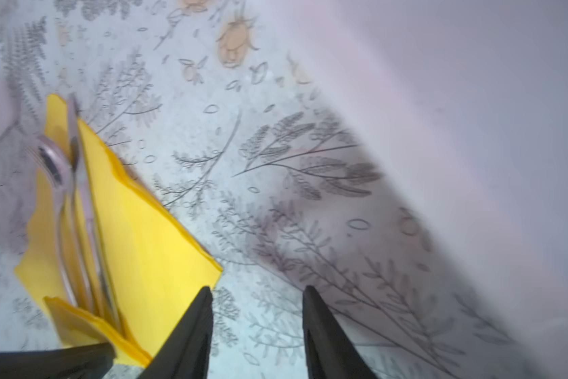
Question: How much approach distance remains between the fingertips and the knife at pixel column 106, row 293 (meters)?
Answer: 0.056 m.

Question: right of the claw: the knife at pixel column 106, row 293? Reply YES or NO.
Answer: NO

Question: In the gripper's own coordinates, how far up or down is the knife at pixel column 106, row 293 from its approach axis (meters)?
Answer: Down by 0.070 m.

